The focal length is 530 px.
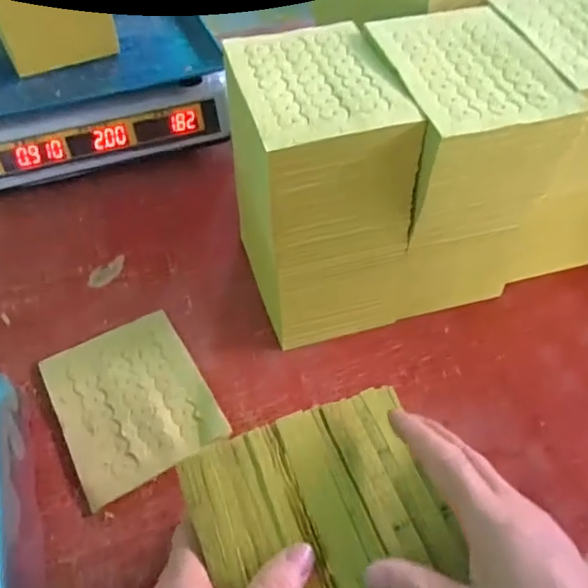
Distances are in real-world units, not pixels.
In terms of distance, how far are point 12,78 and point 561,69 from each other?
1.908 feet

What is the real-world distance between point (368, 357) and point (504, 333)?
0.139 metres

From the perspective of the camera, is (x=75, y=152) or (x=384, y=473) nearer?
(x=384, y=473)

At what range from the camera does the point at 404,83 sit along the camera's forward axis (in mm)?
398

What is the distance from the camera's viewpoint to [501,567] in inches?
9.81

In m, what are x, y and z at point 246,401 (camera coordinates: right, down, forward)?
(-0.043, 0.097, 0.481)

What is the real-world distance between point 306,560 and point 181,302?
0.316 metres

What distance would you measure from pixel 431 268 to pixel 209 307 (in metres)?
0.222

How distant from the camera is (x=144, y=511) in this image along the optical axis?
422 mm

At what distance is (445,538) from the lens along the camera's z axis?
30.1 centimetres

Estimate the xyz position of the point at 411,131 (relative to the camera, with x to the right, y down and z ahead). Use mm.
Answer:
(84, -116, 380)

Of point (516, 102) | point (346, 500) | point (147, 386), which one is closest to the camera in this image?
point (346, 500)

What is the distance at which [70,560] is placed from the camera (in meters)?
0.397

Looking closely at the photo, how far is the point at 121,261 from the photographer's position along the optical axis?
575 mm

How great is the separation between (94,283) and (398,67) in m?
0.364

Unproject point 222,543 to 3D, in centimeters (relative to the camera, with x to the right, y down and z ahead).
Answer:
(-4.0, 14.1, 30.1)

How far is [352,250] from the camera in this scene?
17.79 inches

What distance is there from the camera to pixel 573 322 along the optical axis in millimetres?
532

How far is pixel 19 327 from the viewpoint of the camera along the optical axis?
0.527 metres

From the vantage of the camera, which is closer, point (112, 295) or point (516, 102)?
point (516, 102)

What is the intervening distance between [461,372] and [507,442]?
0.073m

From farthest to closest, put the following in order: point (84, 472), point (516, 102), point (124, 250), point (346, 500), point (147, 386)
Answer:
point (124, 250) > point (147, 386) > point (84, 472) > point (516, 102) > point (346, 500)
